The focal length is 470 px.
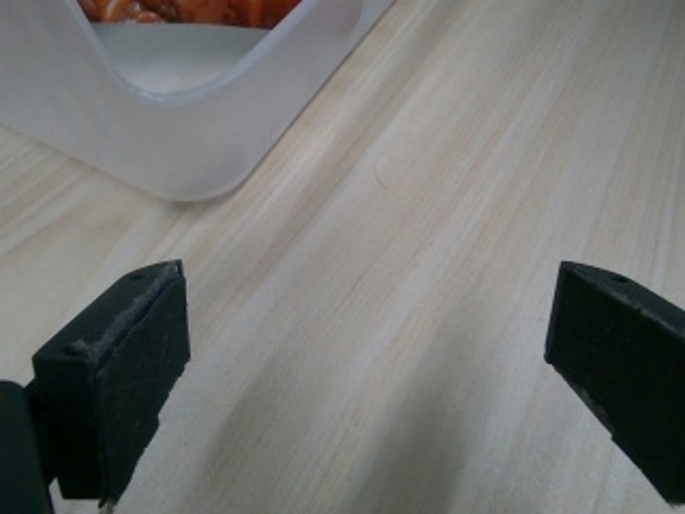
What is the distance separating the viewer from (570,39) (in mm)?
219

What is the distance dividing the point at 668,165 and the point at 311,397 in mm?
161

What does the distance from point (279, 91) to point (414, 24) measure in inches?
4.18

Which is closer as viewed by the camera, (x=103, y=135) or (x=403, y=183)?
(x=103, y=135)

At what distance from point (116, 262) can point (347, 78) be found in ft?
0.386

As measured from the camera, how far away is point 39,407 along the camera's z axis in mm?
60

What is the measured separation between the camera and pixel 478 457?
0.398ft

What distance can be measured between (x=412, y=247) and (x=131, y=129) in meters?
0.090

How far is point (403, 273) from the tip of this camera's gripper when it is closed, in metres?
0.037

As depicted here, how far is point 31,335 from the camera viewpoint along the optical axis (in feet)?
0.424

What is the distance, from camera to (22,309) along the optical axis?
0.437ft

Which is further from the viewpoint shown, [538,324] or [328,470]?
[538,324]

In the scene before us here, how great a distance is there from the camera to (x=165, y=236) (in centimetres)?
14.9

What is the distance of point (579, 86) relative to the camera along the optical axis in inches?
7.92

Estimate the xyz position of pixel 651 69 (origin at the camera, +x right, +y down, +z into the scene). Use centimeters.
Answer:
(13.8, -8.4, 21.0)

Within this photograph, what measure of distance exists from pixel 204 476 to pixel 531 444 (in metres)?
0.085

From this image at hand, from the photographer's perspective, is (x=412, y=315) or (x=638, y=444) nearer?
(x=638, y=444)

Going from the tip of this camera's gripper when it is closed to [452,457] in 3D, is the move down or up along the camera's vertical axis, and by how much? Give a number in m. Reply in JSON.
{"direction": "down", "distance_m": 0.044}

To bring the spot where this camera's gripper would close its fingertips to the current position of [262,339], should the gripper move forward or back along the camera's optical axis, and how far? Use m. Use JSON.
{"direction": "forward", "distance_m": 0.020}

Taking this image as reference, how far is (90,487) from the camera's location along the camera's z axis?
60 millimetres

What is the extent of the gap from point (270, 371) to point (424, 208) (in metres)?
0.076

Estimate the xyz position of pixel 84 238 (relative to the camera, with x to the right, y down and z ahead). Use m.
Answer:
(-0.083, -0.006, 0.147)

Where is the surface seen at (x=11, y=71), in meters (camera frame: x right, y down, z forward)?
(-0.089, -0.050, 0.122)

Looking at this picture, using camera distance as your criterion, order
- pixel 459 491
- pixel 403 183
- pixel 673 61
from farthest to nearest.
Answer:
pixel 673 61
pixel 403 183
pixel 459 491

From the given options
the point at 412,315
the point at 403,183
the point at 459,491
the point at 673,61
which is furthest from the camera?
the point at 673,61

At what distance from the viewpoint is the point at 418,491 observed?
116 mm

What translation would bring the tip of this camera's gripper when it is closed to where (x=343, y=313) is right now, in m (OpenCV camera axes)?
(-0.006, 0.009, 0.026)
